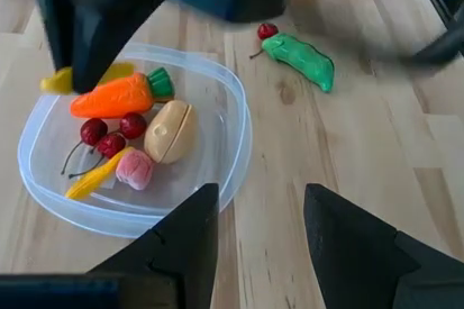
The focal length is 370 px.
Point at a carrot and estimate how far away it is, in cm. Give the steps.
Position in the image: (126, 96)
Endpoints: (72, 113), (171, 83)
Span in pixels = √((171 − 72)² + (113 − 83)²) = 103 px
Physical span ≈ 9.0 cm
Distance = focal length × physical span / span in pixels = 370 × 9.0 / 103 = 32.3 cm
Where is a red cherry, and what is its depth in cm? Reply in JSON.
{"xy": [134, 124], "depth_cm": 31.7}
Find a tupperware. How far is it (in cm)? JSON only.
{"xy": [121, 210], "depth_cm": 29.4}
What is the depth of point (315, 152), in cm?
36.1
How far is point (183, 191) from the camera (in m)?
0.313
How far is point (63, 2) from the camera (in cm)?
19.5
